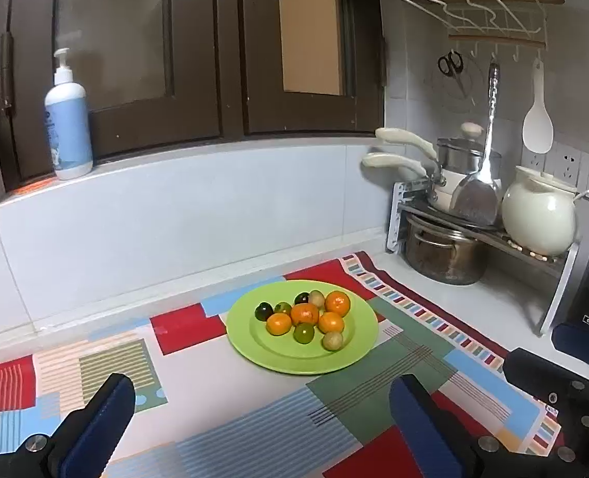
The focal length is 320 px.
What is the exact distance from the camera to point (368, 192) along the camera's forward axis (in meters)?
0.656

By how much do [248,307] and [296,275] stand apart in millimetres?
125

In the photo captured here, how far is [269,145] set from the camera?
0.513m

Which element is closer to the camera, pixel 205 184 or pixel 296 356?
pixel 296 356

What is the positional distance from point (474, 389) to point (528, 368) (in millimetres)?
286

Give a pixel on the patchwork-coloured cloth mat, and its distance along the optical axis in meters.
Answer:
(245, 459), 0.256 meters

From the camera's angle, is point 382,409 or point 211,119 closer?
point 382,409

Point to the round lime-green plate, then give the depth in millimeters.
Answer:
[348, 350], 397 millimeters

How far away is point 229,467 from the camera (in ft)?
0.800

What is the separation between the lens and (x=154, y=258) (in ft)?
1.452

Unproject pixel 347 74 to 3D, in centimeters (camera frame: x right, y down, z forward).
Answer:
(12.3, -36.2, 62.9)

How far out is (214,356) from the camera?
39.7 centimetres

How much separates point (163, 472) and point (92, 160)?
0.402 meters

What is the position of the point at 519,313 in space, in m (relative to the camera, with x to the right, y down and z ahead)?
(0.442, 0.122, 0.496)

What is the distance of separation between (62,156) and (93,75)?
0.150m

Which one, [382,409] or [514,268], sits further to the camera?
[514,268]

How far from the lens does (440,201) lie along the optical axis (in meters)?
0.584

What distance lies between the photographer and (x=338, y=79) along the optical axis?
628 millimetres

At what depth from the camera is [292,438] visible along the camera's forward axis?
0.926ft
